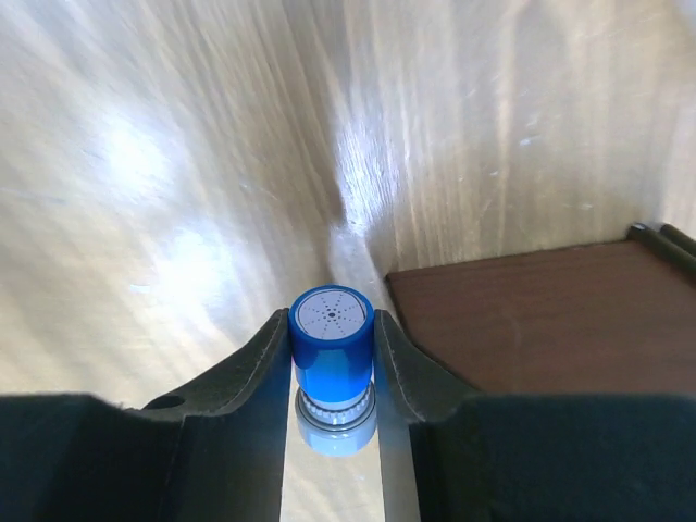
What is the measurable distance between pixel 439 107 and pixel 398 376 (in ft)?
0.37

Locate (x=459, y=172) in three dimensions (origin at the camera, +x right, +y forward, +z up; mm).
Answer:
(45, 175, 37)

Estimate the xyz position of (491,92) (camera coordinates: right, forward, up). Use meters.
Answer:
(0.053, 0.160, 0.064)

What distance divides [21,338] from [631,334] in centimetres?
24.4

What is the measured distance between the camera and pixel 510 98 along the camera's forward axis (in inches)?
6.39

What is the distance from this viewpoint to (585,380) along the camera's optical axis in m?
0.14

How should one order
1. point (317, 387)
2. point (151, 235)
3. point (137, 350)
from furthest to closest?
point (137, 350) → point (151, 235) → point (317, 387)

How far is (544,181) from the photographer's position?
184 mm

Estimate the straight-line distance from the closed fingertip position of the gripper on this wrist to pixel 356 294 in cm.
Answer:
1.5

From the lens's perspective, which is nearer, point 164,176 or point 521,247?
point 164,176

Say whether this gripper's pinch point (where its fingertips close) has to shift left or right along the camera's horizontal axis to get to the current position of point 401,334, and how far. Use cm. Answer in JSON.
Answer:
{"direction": "right", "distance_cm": 2.0}

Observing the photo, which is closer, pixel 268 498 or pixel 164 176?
pixel 268 498

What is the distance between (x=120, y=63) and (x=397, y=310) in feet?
0.44

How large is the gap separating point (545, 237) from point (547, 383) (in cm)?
8.6

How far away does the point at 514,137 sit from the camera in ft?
0.56

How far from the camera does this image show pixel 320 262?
0.612 ft

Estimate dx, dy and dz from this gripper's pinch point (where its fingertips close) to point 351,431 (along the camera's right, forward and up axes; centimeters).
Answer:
(0.6, 0.3, -4.0)

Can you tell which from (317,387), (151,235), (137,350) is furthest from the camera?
(137,350)

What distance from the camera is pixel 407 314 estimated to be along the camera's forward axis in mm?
171

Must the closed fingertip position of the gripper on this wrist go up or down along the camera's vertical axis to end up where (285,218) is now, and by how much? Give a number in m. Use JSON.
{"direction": "up", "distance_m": 0.038}

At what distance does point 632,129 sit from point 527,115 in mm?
50

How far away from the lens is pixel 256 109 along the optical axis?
149 millimetres

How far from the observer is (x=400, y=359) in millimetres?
98

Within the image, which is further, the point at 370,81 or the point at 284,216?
the point at 284,216

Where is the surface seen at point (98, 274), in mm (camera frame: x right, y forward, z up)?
(-103, 172, -5)

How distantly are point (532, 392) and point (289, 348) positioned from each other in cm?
7.8

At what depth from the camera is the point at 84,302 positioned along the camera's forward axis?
0.18m
